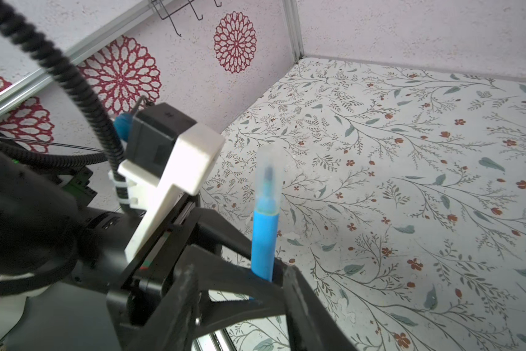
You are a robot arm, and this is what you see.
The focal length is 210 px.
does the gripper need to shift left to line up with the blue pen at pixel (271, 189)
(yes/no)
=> No
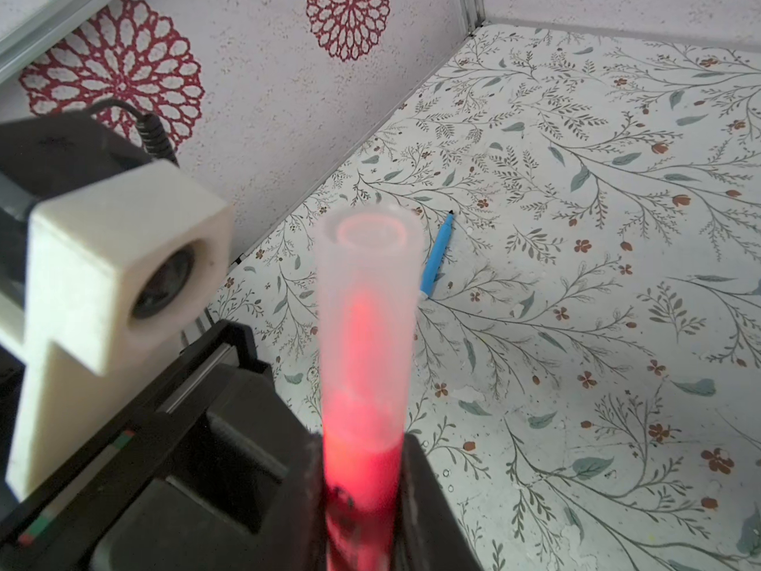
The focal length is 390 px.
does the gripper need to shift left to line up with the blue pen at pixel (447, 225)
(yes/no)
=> No
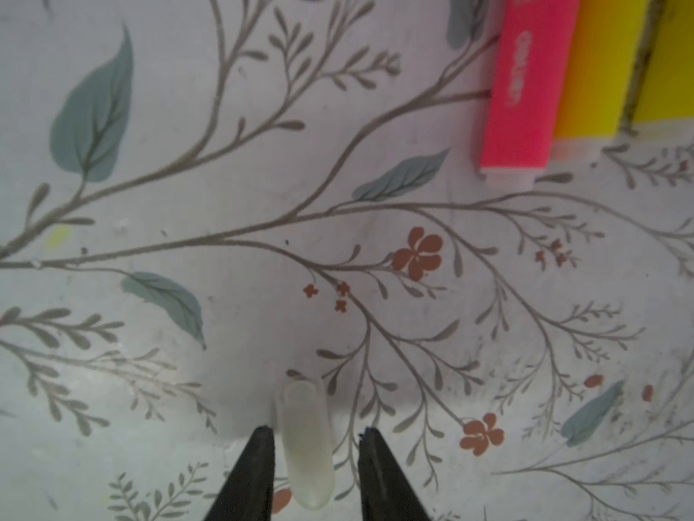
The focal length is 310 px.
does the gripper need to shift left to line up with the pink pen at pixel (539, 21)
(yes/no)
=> No
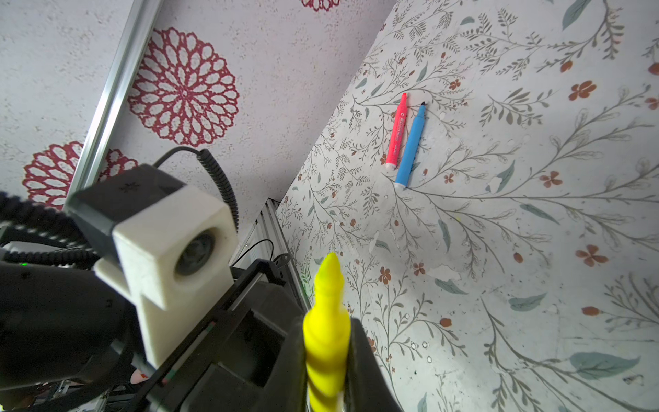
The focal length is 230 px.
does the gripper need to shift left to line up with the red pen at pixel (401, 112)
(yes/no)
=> No
